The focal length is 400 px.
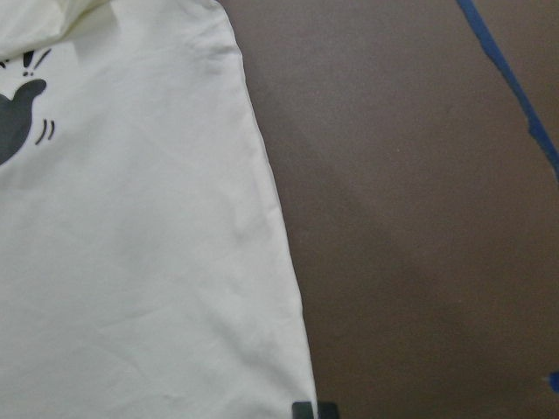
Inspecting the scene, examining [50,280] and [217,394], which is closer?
[217,394]

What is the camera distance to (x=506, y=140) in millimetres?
267

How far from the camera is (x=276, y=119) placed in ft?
0.97

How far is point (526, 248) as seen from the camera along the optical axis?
247 millimetres

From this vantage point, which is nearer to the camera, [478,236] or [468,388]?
[468,388]

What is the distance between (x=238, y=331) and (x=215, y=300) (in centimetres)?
2.6

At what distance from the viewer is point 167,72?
318 millimetres

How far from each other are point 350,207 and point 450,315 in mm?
89

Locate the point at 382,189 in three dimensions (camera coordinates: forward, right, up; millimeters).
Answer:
(269, 69, 13)

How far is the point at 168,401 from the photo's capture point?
0.821 feet

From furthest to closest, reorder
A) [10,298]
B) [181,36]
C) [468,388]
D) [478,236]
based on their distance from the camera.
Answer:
[181,36], [10,298], [478,236], [468,388]

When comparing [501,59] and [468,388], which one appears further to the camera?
[501,59]

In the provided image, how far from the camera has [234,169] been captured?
0.939 feet

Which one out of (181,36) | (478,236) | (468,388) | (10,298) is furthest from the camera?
(181,36)

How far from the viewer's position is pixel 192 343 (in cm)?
25.8

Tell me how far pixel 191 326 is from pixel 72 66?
232mm

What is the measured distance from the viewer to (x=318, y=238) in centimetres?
26.6

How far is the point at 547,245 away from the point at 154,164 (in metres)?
0.27

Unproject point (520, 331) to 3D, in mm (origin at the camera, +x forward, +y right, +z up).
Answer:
(235, 140, -71)

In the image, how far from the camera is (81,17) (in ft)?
1.12

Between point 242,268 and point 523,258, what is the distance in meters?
0.17

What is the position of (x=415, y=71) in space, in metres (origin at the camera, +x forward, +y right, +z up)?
(0.289, 0.097, 0.099)

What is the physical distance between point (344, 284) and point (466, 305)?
7.3 cm
